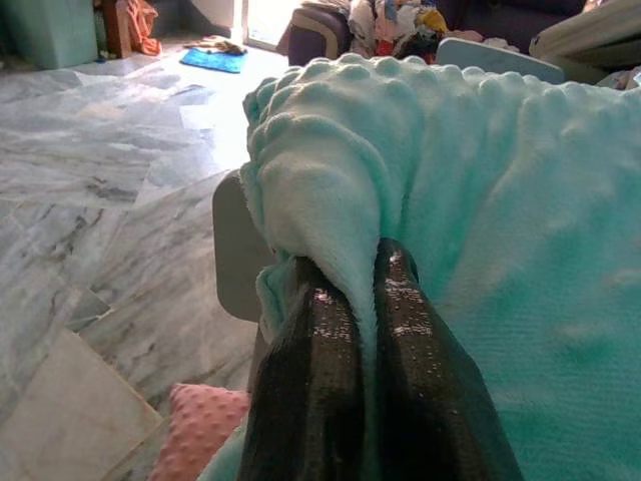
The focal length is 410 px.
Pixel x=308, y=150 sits 10.2 cm from the camera.
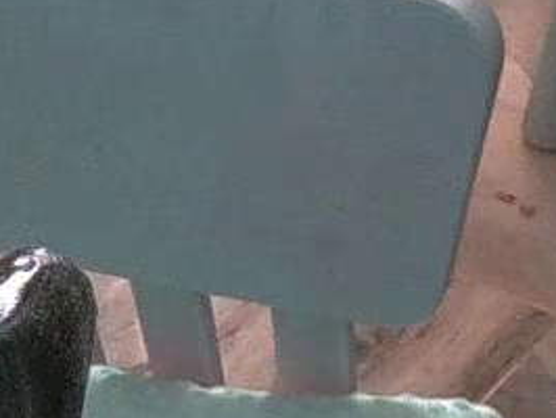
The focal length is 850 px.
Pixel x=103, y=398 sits 47.3 cm from the camera.
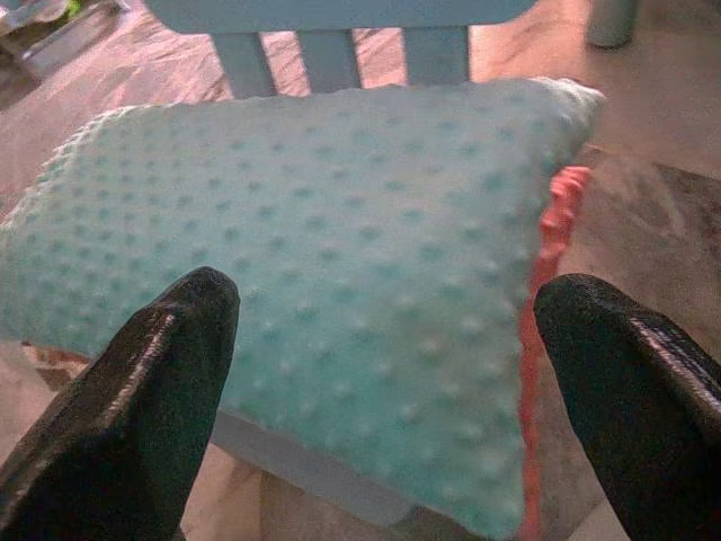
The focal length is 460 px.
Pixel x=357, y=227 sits 21.8 cm from the camera.
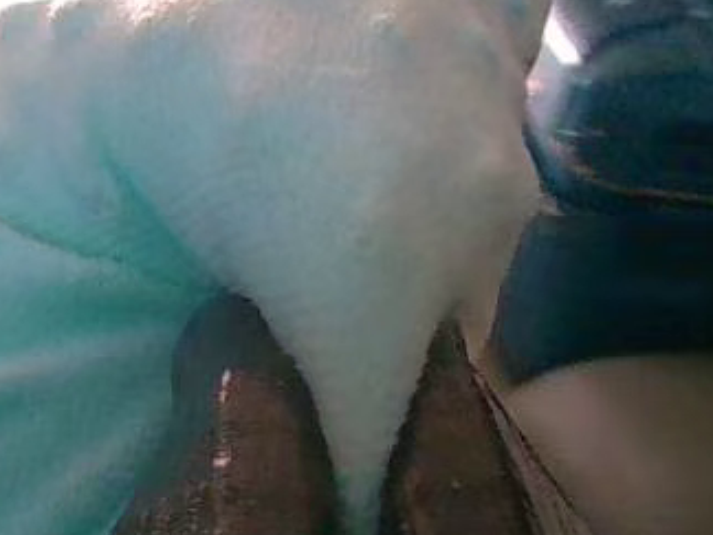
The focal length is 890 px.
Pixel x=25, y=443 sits 8.9 cm from the camera.
